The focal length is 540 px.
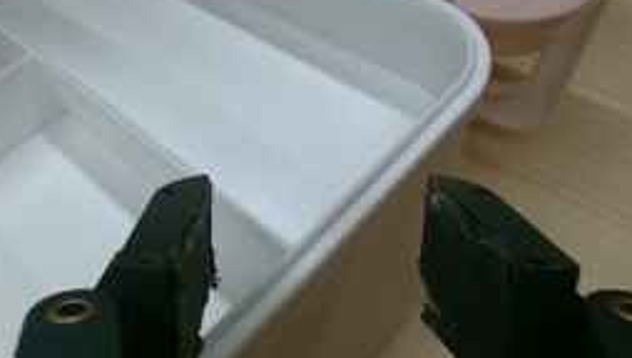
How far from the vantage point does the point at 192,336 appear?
7.5 centimetres

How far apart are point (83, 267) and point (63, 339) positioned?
0.250ft

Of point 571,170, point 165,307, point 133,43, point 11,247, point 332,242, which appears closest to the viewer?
point 165,307

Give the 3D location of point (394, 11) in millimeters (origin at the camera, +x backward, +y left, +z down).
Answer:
(-151, -21, -46)

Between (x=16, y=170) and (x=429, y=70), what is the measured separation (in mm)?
124

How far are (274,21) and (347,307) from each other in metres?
0.100

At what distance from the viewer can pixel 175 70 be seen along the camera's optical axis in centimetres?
17.7

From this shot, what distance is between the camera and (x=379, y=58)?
163mm

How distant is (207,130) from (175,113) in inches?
0.56

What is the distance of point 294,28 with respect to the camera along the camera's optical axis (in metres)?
0.180

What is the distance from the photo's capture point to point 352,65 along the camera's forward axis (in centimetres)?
16.8

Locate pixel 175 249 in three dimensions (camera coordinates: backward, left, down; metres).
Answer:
(-0.069, 0.018, 0.009)

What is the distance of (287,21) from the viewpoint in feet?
0.595

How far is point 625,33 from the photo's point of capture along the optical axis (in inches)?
12.59

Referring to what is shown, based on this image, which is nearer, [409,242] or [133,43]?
[409,242]

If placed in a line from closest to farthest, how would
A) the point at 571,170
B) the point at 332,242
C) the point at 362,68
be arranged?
the point at 332,242, the point at 362,68, the point at 571,170

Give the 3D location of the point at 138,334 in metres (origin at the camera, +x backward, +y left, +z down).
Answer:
(-0.068, 0.023, 0.020)

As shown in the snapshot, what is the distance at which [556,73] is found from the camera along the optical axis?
230 millimetres

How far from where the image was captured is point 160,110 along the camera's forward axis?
0.166 meters

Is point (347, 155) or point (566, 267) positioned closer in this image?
point (566, 267)

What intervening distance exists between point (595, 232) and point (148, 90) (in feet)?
0.652

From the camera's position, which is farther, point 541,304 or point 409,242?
point 409,242

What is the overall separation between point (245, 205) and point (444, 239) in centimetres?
6.7
